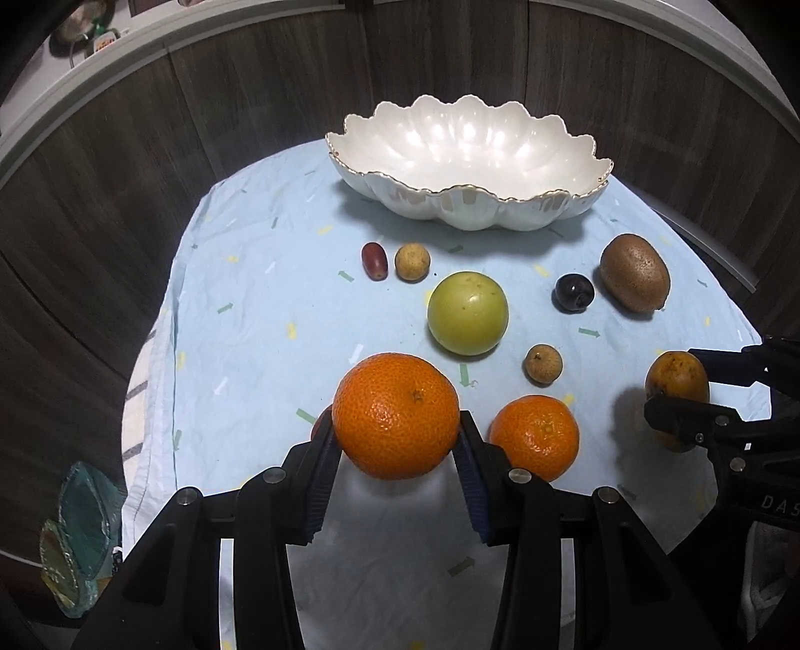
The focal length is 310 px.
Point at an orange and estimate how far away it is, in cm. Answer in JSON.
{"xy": [395, 416], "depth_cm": 9.1}
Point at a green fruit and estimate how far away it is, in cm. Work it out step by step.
Position in the image: (468, 308)
Edge pixels: (468, 271), (468, 355)
Apparent span = 355 - 271 = 84 px
Actual span: about 4.6 cm
Depth = focal length * actual span / apparent span = 310 * 4.6 / 84 = 17.0 cm
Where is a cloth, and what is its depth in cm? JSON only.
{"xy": [273, 308], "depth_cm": 21.6}
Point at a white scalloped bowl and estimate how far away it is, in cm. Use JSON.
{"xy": [468, 163], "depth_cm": 31.5}
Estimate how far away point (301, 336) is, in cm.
20.0
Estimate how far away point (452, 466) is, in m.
0.146
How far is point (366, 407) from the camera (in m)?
0.093
